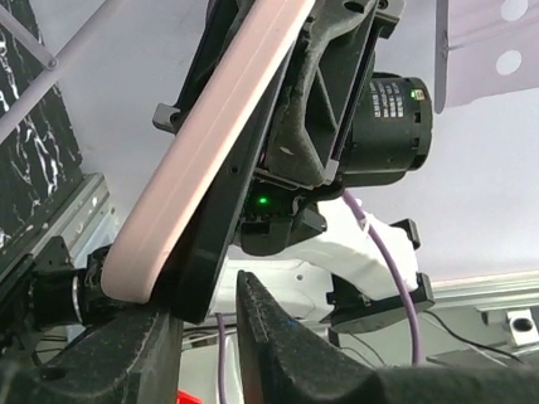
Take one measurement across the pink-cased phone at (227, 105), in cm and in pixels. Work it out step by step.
Physical size ≈ 1.1 cm
Opposite edges: (202, 92), (247, 116)
Apparent size = √((247 - 202)² + (116 - 92)²) = 51 px
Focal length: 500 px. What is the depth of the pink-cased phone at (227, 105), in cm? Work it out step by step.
Distance from the camera = focal length × physical size / apparent size = 500 × 1.1 / 51 = 10.8 cm
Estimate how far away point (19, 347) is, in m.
0.51
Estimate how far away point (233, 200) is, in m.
0.11
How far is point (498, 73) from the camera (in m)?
0.40
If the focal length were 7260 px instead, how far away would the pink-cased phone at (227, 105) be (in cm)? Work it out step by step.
Distance from the camera = focal length × physical size / apparent size = 7260 × 1.1 / 51 = 156.6 cm
